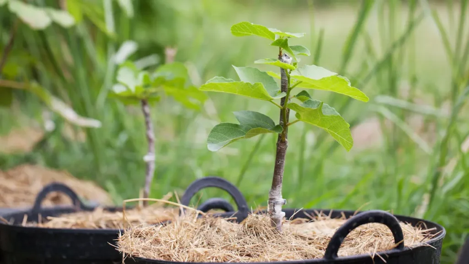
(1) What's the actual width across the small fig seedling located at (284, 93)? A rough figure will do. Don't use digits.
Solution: Twenty-three centimetres
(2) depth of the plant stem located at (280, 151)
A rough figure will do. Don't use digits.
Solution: Eighty-one centimetres
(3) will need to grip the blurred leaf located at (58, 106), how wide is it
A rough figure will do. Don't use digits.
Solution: Three centimetres
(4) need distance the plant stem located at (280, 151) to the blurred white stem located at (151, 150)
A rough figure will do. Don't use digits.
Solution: Forty-two centimetres
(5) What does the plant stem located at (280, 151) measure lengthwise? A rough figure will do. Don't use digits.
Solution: Twenty-two centimetres
